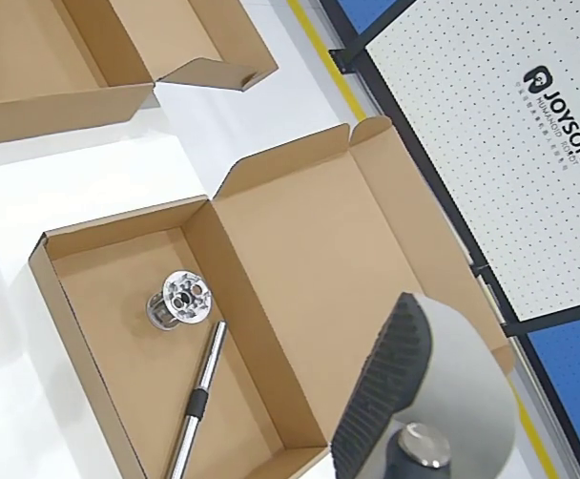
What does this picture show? It shows a robot gripper near an open cardboard box that contains a round flanged metal part and a metal rod.
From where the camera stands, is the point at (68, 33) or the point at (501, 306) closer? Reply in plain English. The point at (68, 33).
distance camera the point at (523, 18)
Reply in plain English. 1754 millimeters or so.
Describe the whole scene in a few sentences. An open cardboard box sits on a white surface, holding a shiny flanged metal part and a metal rod with a black band. Part of another open cardboard box is at the upper left, and a grey and black gripper finger reaches in from the lower right. On the right is a white dotted panel with a dark frame and printed lettering, with blue areas and a yellow line nearby.
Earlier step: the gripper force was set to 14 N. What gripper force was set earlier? 14 N
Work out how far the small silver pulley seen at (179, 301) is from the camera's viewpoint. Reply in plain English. Looks like 452 millimeters.
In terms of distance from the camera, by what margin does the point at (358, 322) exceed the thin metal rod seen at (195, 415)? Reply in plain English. About 96 millimeters.
